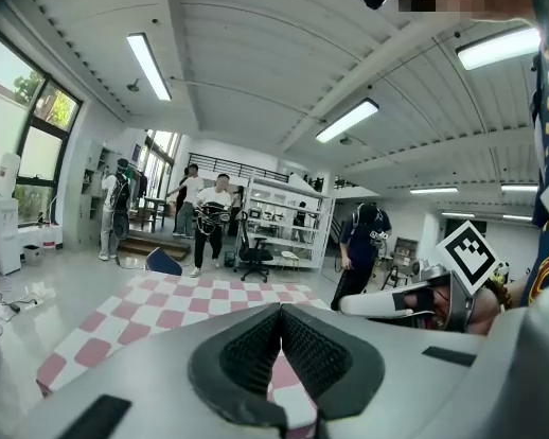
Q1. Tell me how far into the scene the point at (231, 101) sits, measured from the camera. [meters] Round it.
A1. 2.3 m

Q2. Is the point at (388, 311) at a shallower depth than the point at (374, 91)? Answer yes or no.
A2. Yes

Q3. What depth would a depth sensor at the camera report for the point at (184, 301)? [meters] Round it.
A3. 0.5 m

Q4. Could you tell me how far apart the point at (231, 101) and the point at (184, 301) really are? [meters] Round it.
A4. 3.0 m

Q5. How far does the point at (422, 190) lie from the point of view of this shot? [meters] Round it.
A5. 3.1 m

